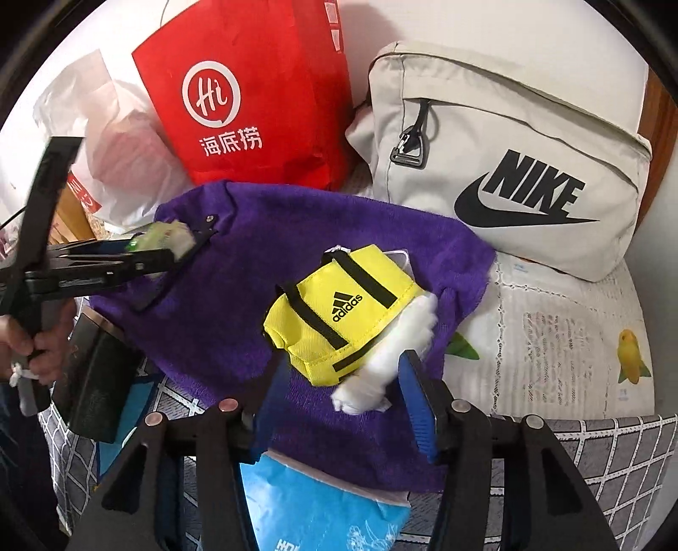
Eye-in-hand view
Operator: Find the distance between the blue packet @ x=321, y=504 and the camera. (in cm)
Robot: 8.6
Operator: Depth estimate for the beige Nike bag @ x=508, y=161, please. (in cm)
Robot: 15.9
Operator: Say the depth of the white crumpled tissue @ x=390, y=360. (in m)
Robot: 0.146
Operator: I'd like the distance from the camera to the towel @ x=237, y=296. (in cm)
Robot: 22.2
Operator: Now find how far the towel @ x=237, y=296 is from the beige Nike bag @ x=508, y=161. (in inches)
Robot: 10.2
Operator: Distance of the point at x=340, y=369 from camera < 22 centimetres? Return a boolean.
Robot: true
